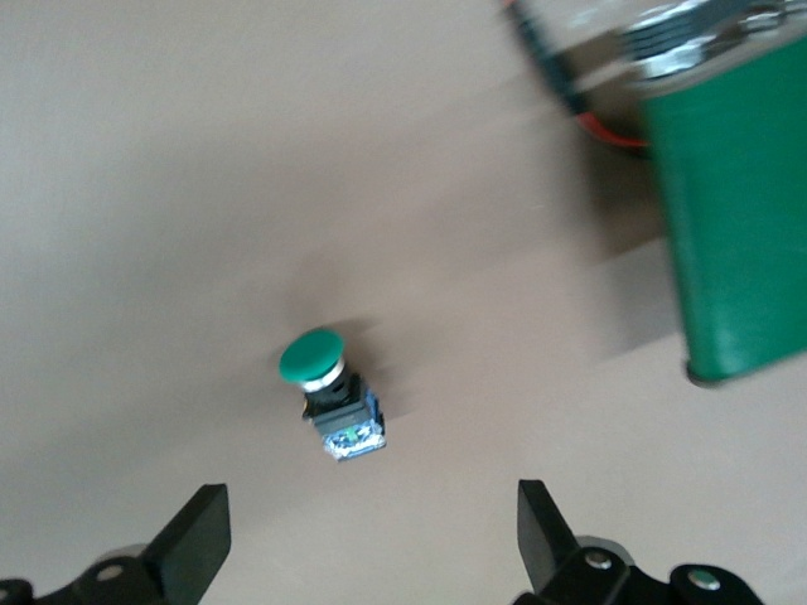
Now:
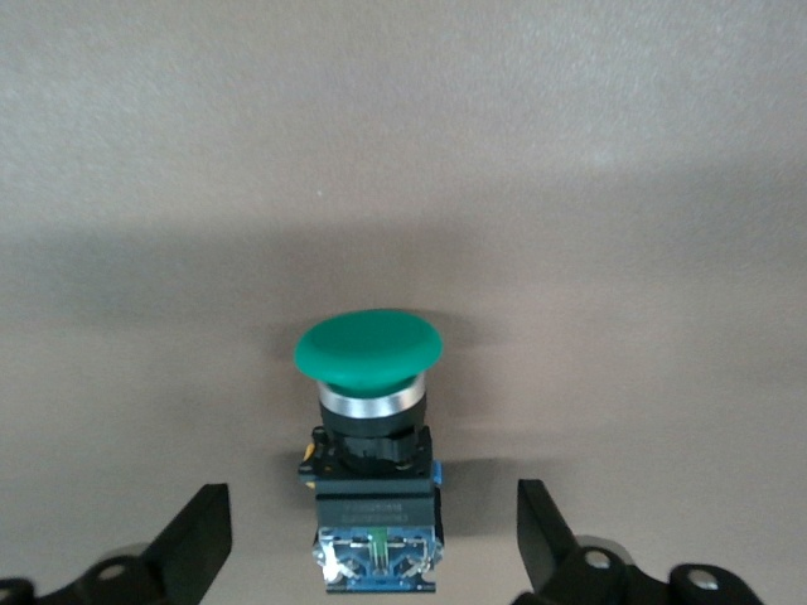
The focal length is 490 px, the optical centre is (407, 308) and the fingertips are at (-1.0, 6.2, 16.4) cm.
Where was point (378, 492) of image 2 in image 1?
[340, 414]
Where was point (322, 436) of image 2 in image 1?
[307, 400]
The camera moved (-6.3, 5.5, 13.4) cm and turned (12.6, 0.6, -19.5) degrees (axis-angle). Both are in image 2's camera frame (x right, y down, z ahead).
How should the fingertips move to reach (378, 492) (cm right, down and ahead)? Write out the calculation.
Match in image 1: (340, 414)
Lens distortion: small
Without the rotation = (340, 414) rotated by (-12.6, -0.6, 19.5) degrees = (277, 500)
Disparity in x = 277 − 378 = -101 px
Pixels from centre = 277 − 407 = -130 px
Depth = (focal length × move right − pixels from centre × move ahead) / disparity = (490 × (-6.3) − (-130) × 13.4) / (-101) = (-3087 − (-1742)) / (-101) = -1345 / (-101) = 13.3 cm
Right of the camera = (x − centre x) × depth / focal length = (378 − 407) × 13.3 / 490 = -0.8 cm
Down from the camera = (y − centre y) × depth / focal length = (492 − 308) × 13.3 / 490 = 5.0 cm
Offset = (right, down, depth) − fingertips = (-0.8, 5.0, 13.3) − (-1.0, 6.2, 16.4) = (0.2, -1.2, -3.1) cm
Between the fingers? maybe
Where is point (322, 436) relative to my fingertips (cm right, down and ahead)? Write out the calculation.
Match in image 1: (307, 400)
Lens distortion: small
Without the rotation = (307, 400) rotated by (-12.6, -0.6, 19.5) degrees = (250, 473)
Disparity in x = 250 − 322 = -72 px
Pixels from centre = 250 − 407 = -157 px
Depth = (focal length × move right − pixels from centre × move ahead) / disparity = (490 × (-6.3) − (-157) × 13.4) / (-72) = (-3087 − (-2103.8)) / (-72) = -983.2 / (-72) = 13.7 cm
Right of the camera = (x − centre x) × depth / focal length = (322 − 407) × 13.7 / 490 = -2.4 cm
Down from the camera = (y − centre y) × depth / focal length = (436 − 308) × 13.7 / 490 = 3.6 cm
Offset = (right, down, depth) − fingertips = (-2.4, 3.6, 13.7) − (-1.0, 6.2, 16.4) = (-1.4, -2.6, -2.7) cm
Between the fingers? no
